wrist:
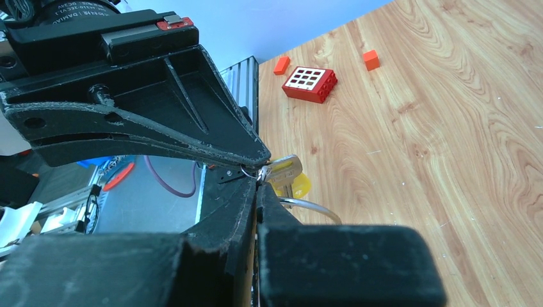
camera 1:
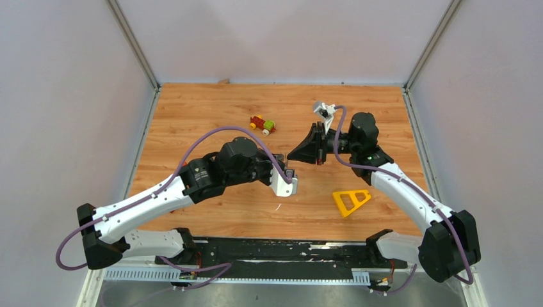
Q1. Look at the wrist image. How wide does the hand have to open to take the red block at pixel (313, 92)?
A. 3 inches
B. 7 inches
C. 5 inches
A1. A. 3 inches

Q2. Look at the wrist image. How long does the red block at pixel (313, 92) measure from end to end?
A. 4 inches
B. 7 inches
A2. A. 4 inches

